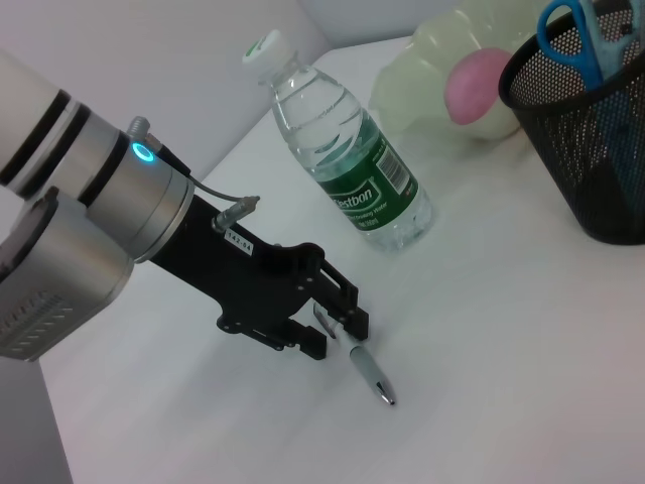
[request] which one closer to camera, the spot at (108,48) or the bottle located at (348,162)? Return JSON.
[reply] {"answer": "bottle located at (348,162)"}
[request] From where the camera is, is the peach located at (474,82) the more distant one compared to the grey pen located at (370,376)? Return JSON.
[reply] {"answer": true}
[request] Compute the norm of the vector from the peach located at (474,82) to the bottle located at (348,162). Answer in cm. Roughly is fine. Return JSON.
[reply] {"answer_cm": 12}
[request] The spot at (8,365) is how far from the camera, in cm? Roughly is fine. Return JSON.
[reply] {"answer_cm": 80}
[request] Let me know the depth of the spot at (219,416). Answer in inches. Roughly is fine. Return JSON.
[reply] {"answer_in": 18}
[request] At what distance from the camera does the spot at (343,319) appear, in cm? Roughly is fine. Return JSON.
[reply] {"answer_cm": 40}
